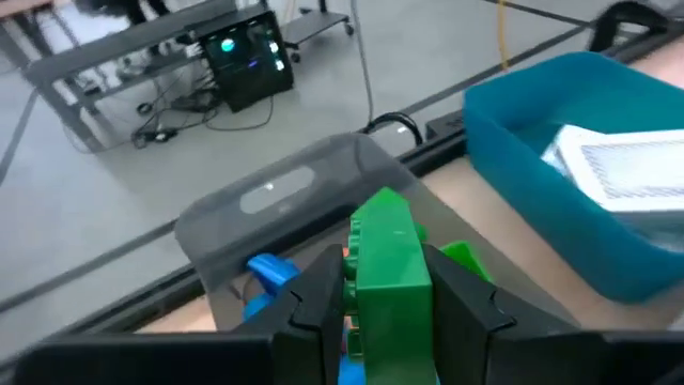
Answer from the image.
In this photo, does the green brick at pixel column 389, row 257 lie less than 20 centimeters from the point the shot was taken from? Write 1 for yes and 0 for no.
1

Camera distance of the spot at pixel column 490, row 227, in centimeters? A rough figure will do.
I'd say 27 centimeters.

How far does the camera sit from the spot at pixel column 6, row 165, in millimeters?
About 2343 millimeters.

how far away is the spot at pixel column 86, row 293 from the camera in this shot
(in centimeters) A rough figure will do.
143 centimeters or so.

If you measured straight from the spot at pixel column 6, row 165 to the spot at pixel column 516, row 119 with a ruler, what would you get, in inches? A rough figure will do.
Approximately 126 inches.

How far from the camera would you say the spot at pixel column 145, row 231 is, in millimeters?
I'd say 1630 millimeters.

